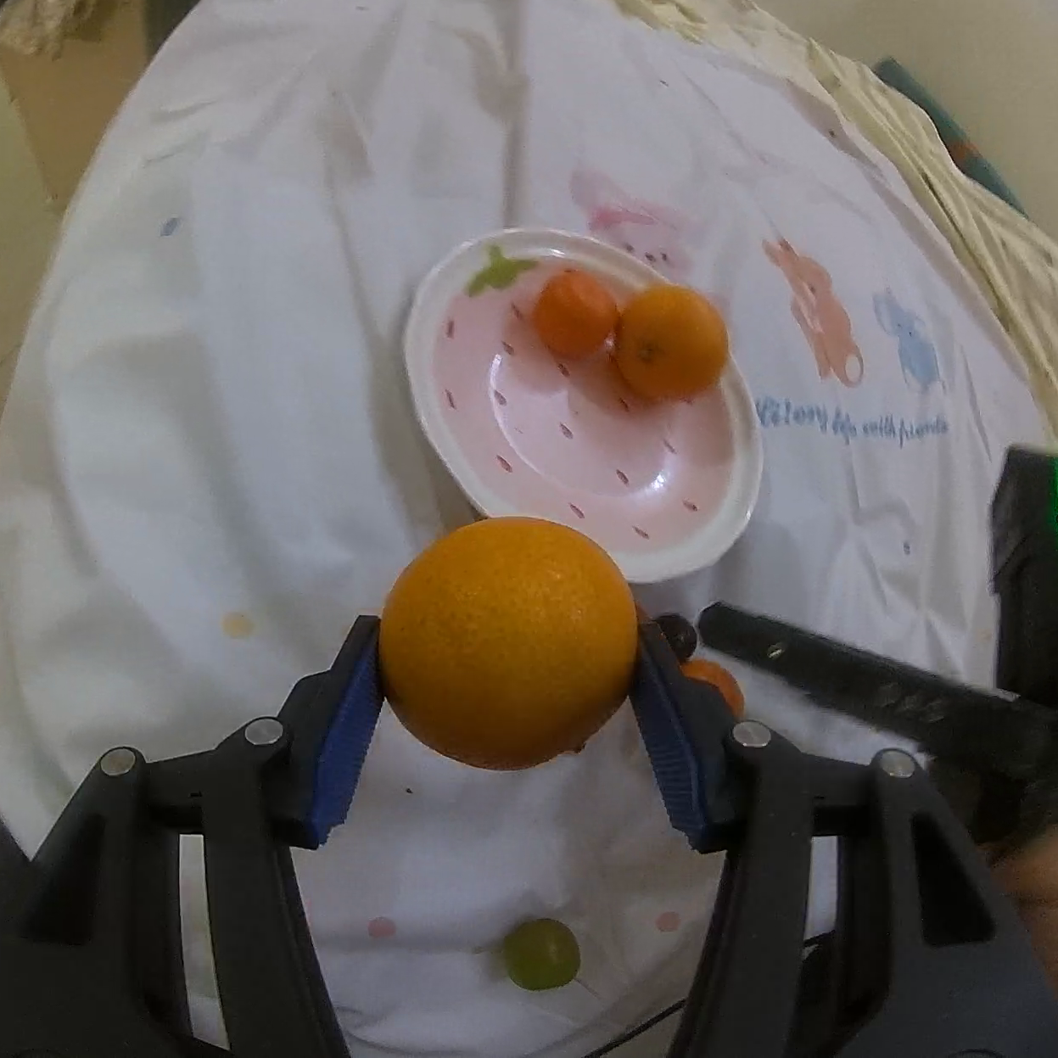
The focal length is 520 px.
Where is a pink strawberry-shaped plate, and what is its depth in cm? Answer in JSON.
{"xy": [534, 431], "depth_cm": 24.9}
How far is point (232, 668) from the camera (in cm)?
15.8
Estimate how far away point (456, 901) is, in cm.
15.5
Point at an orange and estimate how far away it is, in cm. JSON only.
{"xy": [510, 627], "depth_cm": 9.3}
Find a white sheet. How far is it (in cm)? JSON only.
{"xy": [217, 481], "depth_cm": 17.2}
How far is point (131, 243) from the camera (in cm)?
17.7
